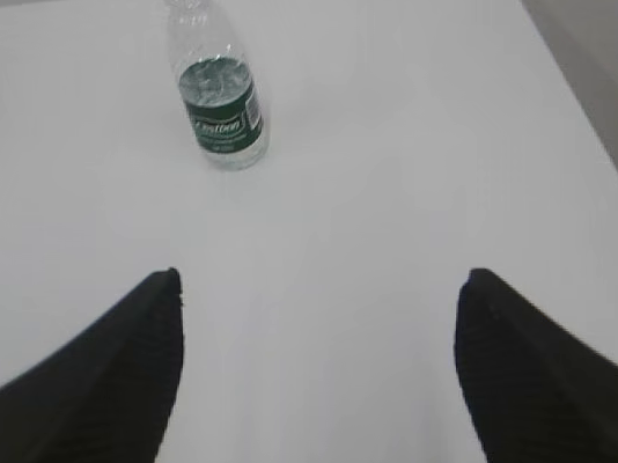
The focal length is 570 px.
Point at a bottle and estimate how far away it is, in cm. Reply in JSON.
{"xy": [211, 70], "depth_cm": 41.4}
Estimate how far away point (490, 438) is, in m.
0.102
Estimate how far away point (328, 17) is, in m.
0.629
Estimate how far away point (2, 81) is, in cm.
58.2
